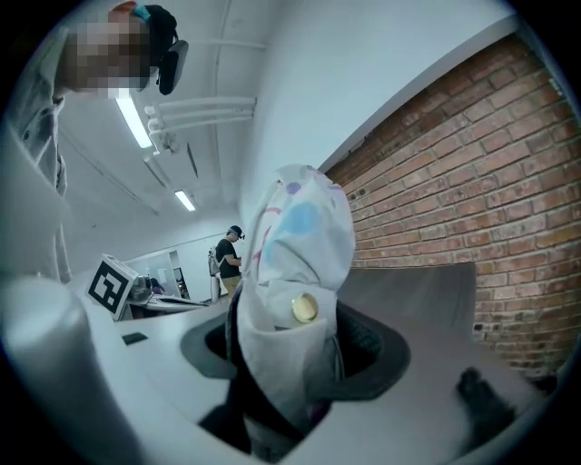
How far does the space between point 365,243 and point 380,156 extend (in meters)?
0.487

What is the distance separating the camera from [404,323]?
26.8cm

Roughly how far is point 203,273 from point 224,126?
4177 mm

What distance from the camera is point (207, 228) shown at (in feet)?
13.825

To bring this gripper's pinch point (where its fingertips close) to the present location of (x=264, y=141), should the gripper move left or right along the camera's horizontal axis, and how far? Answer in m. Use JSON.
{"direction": "left", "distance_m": 0.313}

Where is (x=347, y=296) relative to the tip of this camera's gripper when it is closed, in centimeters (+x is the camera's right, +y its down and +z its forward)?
(24.3, 23.1, 44.9)

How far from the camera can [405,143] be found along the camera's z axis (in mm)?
427

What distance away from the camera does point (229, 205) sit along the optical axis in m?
4.590

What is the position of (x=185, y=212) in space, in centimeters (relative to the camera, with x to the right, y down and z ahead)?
(-374.4, -71.4, 400.3)

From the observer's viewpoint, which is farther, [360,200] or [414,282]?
[360,200]

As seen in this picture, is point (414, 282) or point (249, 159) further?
point (249, 159)

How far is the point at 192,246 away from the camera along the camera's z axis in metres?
3.948

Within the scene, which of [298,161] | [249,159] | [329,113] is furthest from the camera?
[249,159]

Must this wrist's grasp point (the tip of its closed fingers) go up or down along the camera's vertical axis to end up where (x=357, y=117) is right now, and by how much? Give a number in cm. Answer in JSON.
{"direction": "up", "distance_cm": 54.7}

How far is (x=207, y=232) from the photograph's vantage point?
4.197 metres

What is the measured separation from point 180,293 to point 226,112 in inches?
254.75

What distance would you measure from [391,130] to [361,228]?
540 millimetres

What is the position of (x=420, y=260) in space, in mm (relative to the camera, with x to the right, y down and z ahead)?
(585, 127, 493)

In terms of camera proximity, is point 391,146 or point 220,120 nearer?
point 391,146

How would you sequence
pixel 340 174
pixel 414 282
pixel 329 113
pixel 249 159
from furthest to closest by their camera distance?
pixel 249 159
pixel 340 174
pixel 329 113
pixel 414 282

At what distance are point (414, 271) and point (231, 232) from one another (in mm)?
2088

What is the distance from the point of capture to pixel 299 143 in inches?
33.44

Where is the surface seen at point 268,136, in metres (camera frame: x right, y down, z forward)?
(-0.263, -0.984, 1.226)

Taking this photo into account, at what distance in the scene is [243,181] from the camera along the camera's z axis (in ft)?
8.818

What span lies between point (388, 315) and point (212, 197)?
192.47 inches

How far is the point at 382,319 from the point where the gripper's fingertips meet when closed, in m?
0.410

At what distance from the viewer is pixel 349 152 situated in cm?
68.8
